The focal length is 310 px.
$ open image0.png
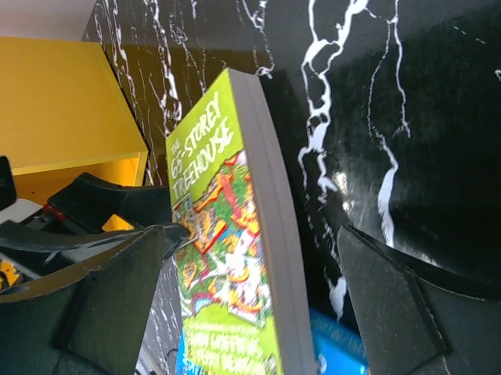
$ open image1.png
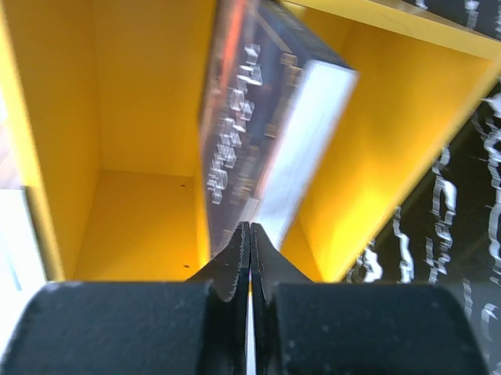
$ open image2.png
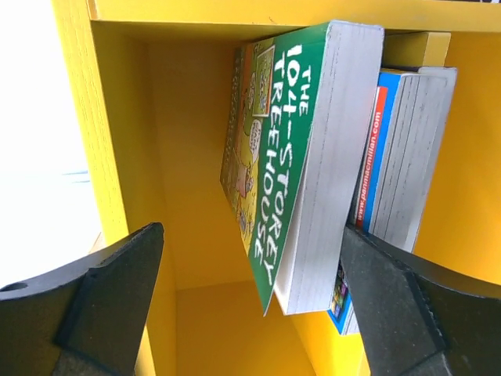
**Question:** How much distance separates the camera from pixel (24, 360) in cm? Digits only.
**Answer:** 6.4

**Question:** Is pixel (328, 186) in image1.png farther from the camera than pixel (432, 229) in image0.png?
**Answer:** yes

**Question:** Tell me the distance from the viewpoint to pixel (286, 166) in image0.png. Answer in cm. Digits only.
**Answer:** 19.7

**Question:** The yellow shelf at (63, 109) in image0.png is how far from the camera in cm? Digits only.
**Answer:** 39.2

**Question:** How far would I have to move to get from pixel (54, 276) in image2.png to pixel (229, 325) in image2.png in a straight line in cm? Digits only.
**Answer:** 32.7

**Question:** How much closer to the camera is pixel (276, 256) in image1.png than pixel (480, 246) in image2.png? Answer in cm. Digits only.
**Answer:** 21.3

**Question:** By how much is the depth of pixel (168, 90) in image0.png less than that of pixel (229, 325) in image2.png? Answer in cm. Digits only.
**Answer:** 5.8

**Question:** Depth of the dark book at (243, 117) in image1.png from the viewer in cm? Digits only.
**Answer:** 17.6

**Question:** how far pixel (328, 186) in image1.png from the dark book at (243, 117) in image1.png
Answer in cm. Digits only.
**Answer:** 29.1

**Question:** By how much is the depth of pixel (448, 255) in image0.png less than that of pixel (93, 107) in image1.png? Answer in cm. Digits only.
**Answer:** 24.6

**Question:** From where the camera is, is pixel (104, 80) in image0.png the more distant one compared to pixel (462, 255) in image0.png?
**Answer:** yes

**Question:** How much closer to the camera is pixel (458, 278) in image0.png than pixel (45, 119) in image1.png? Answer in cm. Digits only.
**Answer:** 14.1

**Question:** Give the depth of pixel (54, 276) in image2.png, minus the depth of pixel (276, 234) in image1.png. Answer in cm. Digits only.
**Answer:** -7.5

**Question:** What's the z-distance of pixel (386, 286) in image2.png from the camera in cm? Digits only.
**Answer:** 9.7

